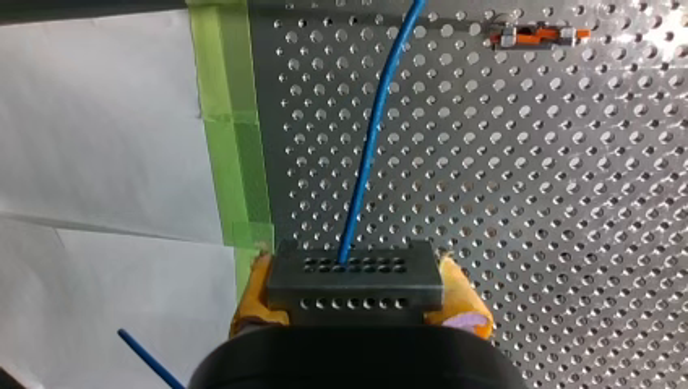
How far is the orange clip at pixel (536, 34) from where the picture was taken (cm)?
It's roughly 21.2 cm from the lens.

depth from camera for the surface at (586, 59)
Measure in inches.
It's 14.0 in away.

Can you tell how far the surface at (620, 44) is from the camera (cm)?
It's roughly 34.5 cm from the lens.

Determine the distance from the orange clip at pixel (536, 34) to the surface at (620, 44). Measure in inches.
Close to 7.0 in.

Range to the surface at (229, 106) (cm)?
41.4 cm, roughly.

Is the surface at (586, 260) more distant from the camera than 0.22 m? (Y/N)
Y

